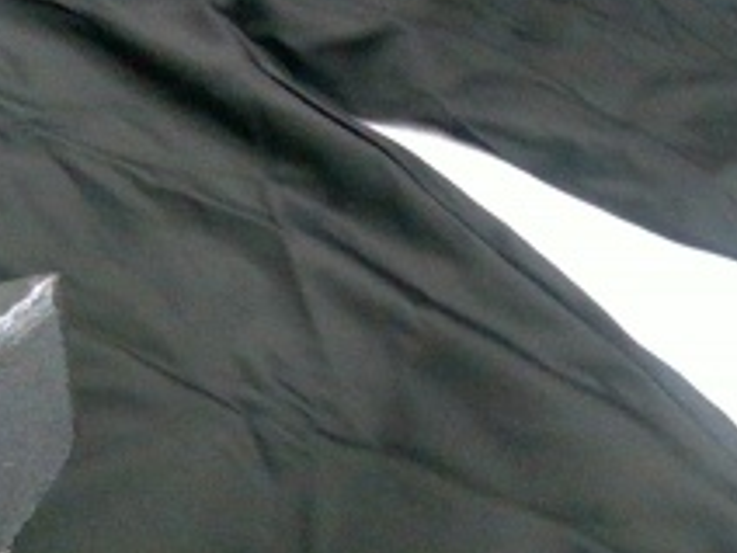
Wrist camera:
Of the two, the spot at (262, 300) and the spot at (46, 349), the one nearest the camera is the spot at (46, 349).
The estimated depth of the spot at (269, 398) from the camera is 18.2 cm.
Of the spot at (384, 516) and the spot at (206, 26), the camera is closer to the spot at (384, 516).
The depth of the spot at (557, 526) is 17.8 cm.
